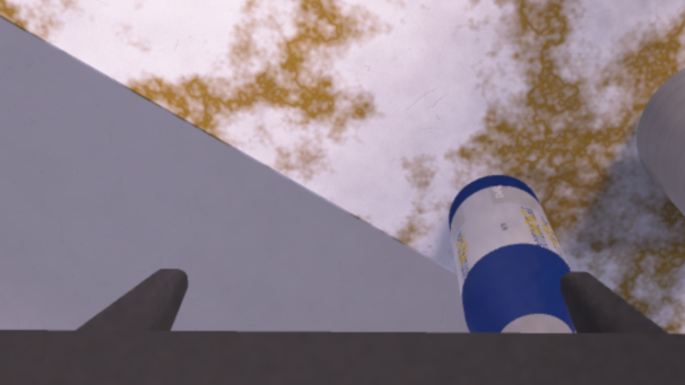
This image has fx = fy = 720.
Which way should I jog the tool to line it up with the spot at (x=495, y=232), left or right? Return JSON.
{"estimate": "right"}
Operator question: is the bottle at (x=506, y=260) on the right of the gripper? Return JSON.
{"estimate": true}
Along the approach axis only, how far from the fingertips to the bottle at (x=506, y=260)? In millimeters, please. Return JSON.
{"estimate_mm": 135}
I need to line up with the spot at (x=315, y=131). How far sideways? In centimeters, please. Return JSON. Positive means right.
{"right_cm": -3.1}
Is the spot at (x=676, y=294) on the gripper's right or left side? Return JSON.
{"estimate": "right"}
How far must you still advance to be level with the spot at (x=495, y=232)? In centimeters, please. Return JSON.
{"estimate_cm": 16.1}
